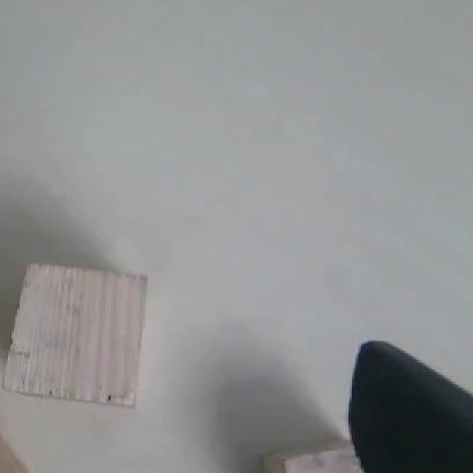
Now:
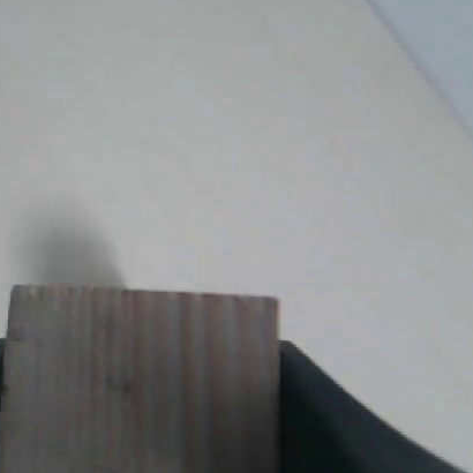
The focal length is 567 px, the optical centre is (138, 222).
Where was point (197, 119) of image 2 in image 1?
[364, 202]
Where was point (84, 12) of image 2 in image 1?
[199, 117]
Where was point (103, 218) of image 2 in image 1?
[275, 351]
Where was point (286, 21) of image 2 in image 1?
[443, 63]
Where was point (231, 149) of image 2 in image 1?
[419, 229]
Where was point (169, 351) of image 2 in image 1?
moved
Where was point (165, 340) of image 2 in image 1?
moved
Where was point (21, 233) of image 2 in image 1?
[178, 389]
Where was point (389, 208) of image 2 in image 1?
out of view
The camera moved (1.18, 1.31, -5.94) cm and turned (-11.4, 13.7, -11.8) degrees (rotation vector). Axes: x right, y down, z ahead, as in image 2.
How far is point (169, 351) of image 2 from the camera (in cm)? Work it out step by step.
Match in image 1: it moved, so can't triangulate
Estimated depth ~ 9.9 cm
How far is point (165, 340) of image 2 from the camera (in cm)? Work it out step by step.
Match in image 1: it moved, so can't triangulate
Estimated depth ~ 9.9 cm
